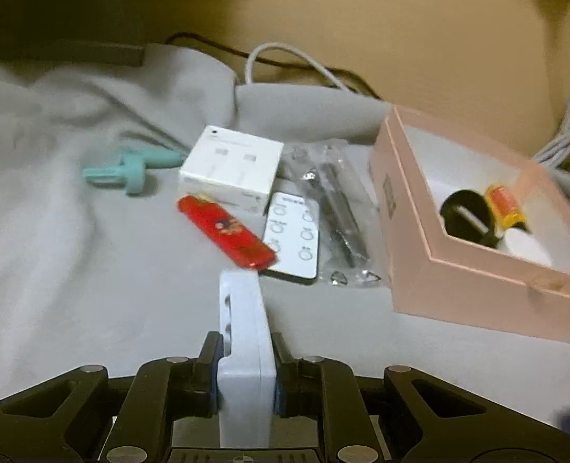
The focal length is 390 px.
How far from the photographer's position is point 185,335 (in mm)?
197

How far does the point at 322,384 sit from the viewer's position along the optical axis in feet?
0.291

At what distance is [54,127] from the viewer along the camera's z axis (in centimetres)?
30.3

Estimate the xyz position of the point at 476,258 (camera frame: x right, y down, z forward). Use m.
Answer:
(0.119, 0.016, 0.224)

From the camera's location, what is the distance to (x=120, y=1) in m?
0.265

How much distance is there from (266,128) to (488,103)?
0.288m

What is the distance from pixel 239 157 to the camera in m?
0.300

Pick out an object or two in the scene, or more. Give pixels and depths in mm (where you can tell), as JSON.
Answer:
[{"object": "white flat box", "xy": [233, 166], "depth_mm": 292}, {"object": "red lighter", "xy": [225, 228], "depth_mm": 256}, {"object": "black ring", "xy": [468, 211]}, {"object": "yellow-red tube", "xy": [505, 205], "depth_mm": 356}, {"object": "clear packet", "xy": [338, 211]}, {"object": "white remote", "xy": [293, 234], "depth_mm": 277}]

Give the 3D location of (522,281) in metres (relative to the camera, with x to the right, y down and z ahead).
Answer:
(0.161, 0.032, 0.230)

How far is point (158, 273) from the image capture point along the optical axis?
0.739ft

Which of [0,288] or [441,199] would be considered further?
[441,199]

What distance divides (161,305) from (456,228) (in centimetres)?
23.4

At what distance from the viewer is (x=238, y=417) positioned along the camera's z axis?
0.103 metres

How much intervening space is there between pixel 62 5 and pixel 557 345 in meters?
0.515

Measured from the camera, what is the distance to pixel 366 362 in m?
0.215

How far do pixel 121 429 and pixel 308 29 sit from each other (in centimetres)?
43.4

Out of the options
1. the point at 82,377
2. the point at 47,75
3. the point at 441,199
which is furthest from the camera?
the point at 441,199
